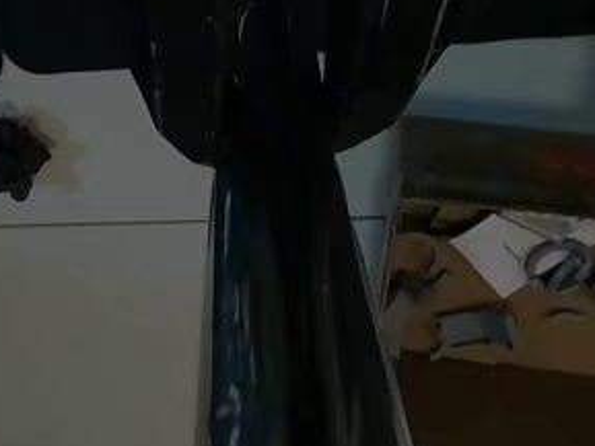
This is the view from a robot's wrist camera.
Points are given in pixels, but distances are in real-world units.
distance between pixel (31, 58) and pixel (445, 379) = 48.2 centimeters
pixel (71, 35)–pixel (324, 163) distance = 65.7 centimeters
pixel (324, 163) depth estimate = 9.2 centimeters
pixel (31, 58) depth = 71.3 centimeters
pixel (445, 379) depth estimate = 78.6 centimeters
